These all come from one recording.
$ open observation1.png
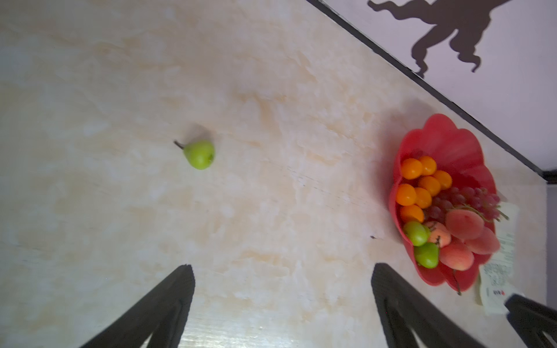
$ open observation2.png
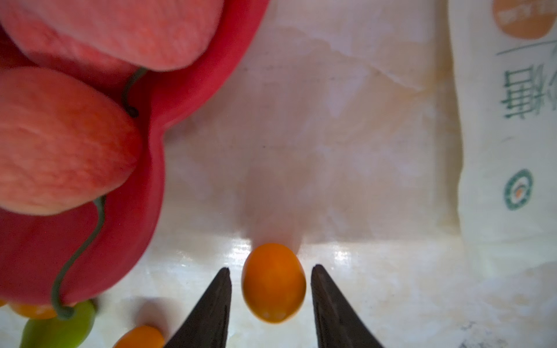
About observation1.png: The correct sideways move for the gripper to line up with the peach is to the right.
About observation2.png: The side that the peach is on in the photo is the left.
